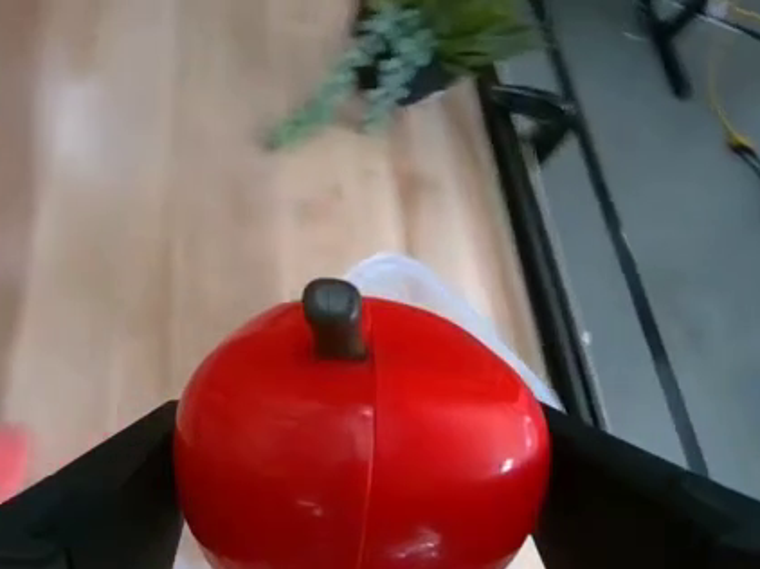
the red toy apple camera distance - 7 cm
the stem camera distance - 8 cm
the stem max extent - 1 cm
